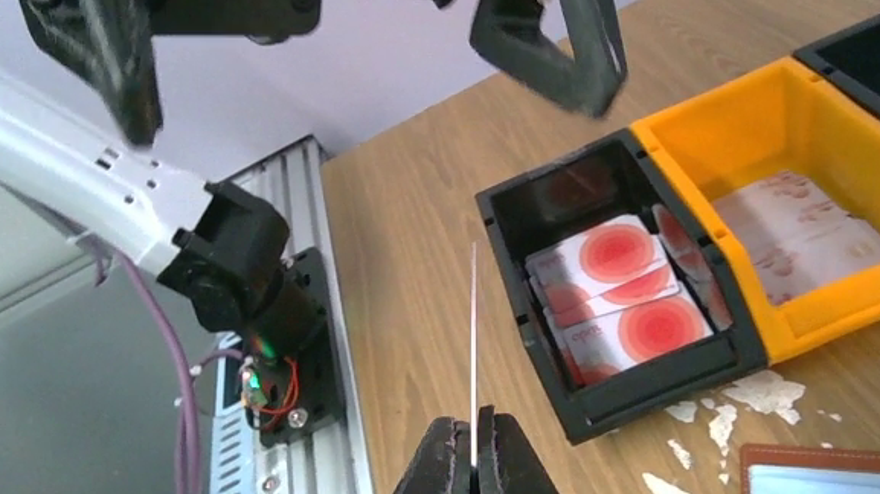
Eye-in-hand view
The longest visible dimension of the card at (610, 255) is 0.087 m.
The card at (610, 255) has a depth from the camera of 0.433 m.
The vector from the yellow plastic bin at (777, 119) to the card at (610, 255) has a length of 0.153 m.
